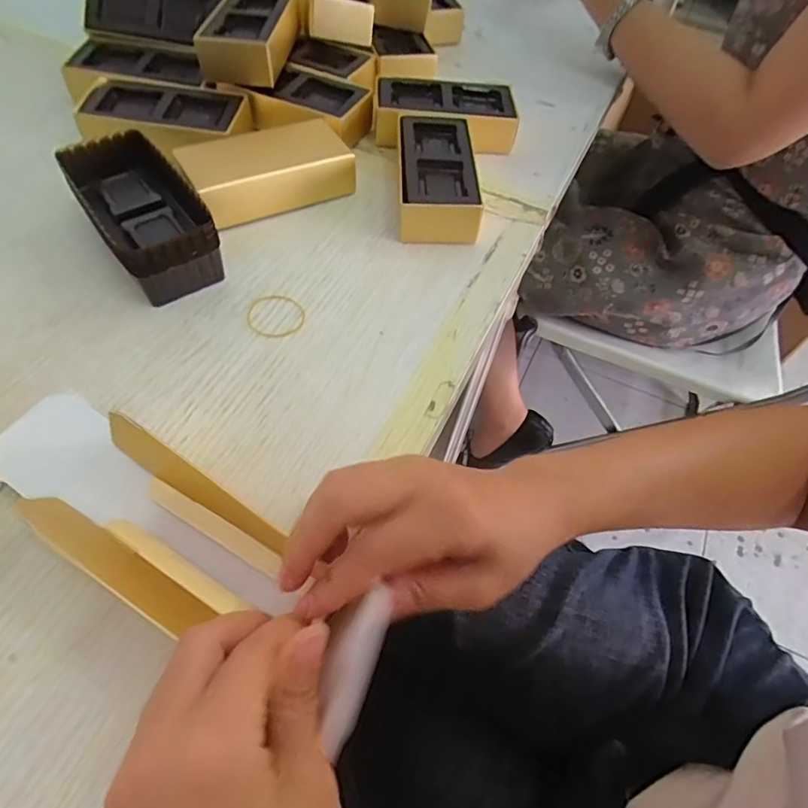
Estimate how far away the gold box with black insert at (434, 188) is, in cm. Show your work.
Endpoints: (440, 117), (443, 244)
Real span ≈ 9.4 cm
Span in the image = √((443 - 440)² + (244 - 117)²) = 127 px
Focal length ≈ 520 px
Depth = focal length · real span / span in the image = 520 · 9.4 / 127 = 38.5 cm
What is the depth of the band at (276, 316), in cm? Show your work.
Endpoints: (246, 317), (306, 317)
Real span ≈ 3.7 cm
Span in the image = 306 - 246 = 60 px
Depth = focal length · real span / span in the image = 520 · 3.7 / 60 = 32.1 cm
